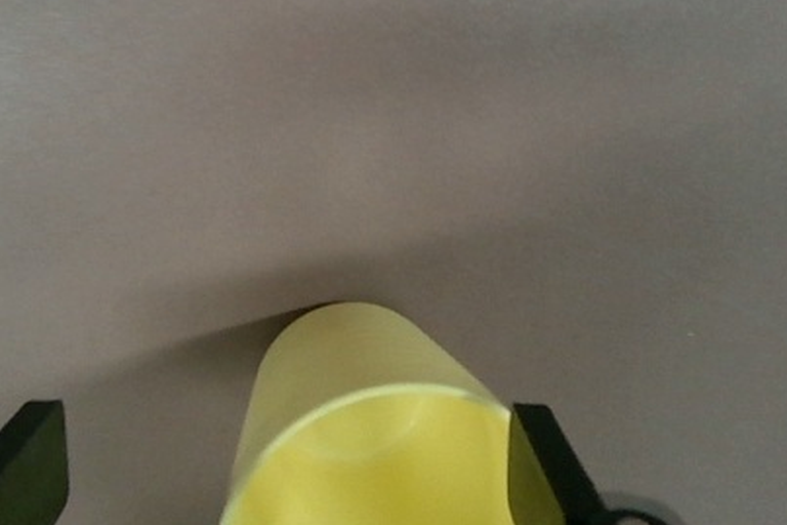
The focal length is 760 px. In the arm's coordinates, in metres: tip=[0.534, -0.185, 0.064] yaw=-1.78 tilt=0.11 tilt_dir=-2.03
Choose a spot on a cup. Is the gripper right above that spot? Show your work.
Cup: at (364, 514)
Spot straight below the gripper: (280, 372)
Gap right in the image ≈ 0.022 m
Gap up in the image ≈ -0.041 m
Image right, in the arm's axes = (cos(yaw), sin(yaw)) = (cos(-1.78), sin(-1.78)) = (-0.208, -0.978)
Image up, in the arm's axes = (-sin(yaw), cos(yaw)) = (0.978, -0.208)
Move = gap right × image right + gap up × image up = 0.022 × (-0.208, -0.978) + (-0.041) × (0.978, -0.208) = (-0.045, -0.013) m
Target = tip + move = (0.534, -0.185) + (-0.045, -0.013) = (0.489, -0.198) m
Distance to move = √((-0.045)² + (-0.013)²) = 0.047 m
Lined up (within 0.02 m)? 0.047 ≥ 0.02, so no
